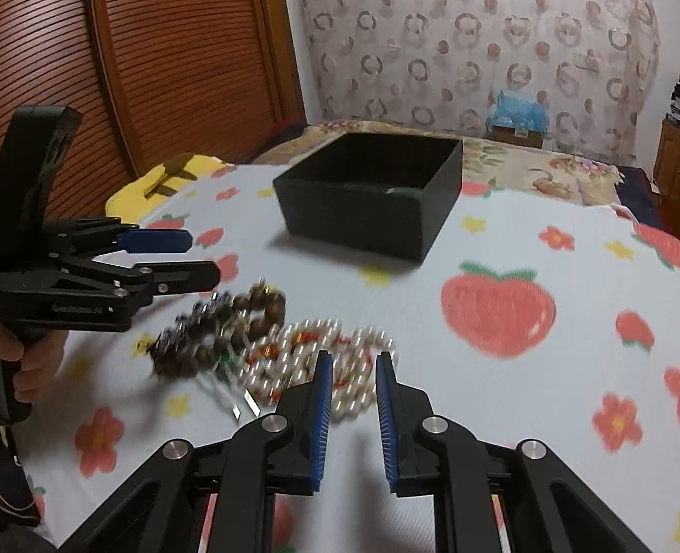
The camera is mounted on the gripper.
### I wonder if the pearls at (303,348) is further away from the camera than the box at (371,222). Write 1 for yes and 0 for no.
0

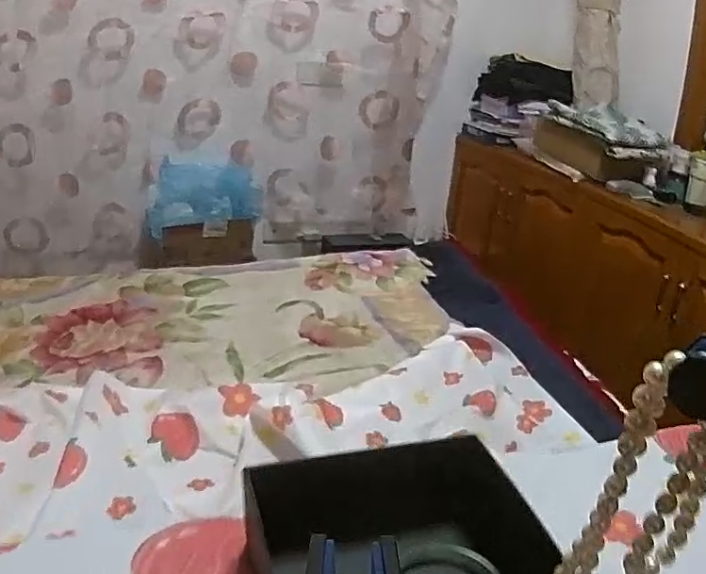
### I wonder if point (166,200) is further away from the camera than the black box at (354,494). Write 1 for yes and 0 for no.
1

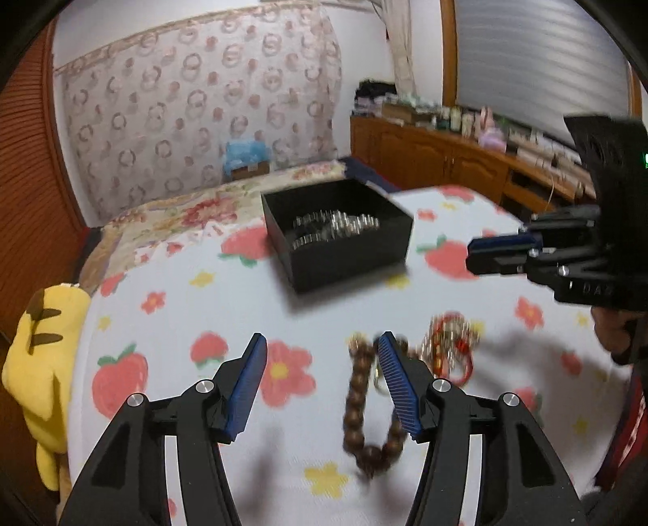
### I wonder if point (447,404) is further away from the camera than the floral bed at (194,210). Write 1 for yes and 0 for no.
0

